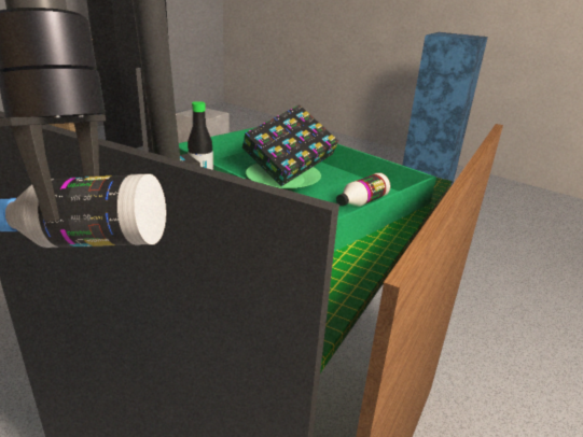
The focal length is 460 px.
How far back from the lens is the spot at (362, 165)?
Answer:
About 1.34 m
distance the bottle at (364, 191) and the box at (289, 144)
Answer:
About 0.26 m
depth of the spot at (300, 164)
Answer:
About 1.23 m
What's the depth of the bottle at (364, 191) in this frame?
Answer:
About 1.14 m
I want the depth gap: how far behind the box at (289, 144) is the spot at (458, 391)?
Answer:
About 0.46 m
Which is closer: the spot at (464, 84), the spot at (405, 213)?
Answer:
The spot at (405, 213)
